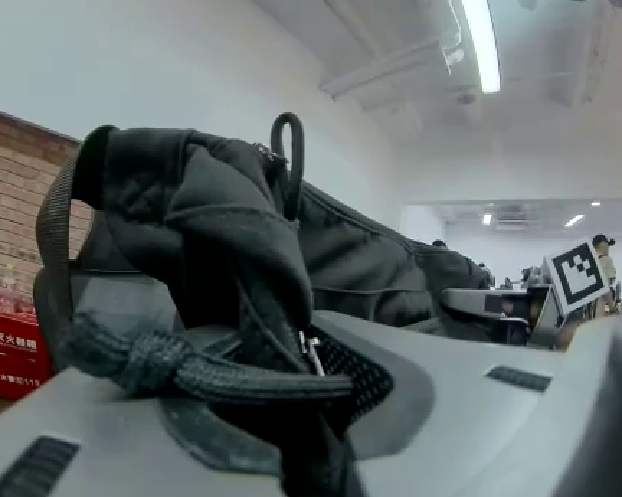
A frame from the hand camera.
Question: What's the 3D distance the point at <282, 13> to the point at <425, 25>?
Answer: 1.17 metres

Question: Depth of the point at <477, 196> from the viewer?
Answer: 2.29 metres

Question: The point at <425, 131> farther than the point at <282, 13> by?
Answer: 1.49 metres

Question: Along the viewing direction, how far away is the point at <425, 25>?
Answer: 1.09 metres

